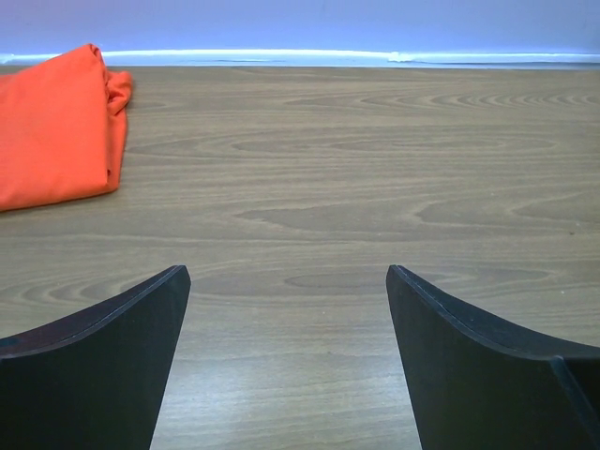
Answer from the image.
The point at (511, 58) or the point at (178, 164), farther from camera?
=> The point at (511, 58).
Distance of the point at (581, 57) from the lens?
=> Approximately 53.1 cm.
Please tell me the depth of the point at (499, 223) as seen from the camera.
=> Approximately 38.7 cm.
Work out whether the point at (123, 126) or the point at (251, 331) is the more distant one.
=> The point at (123, 126).
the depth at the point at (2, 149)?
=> Approximately 37.6 cm.
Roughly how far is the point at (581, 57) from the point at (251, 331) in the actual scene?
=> Approximately 60.4 cm.
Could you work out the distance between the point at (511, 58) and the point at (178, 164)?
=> Approximately 48.6 cm.
